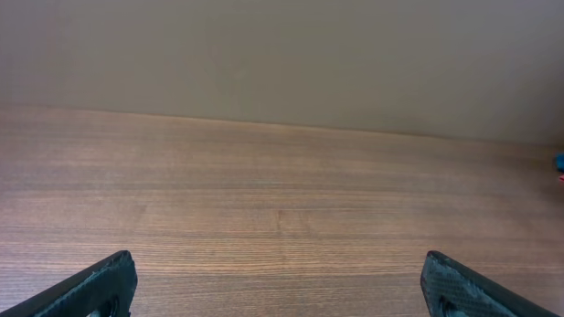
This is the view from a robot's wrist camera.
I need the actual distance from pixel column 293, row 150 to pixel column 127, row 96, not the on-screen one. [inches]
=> 12.9 inches
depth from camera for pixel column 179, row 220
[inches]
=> 13.6 inches
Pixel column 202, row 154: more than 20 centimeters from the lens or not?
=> yes
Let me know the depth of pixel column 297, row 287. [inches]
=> 11.4 inches
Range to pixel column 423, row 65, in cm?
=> 58.7 centimeters
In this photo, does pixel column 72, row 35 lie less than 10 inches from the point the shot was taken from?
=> no
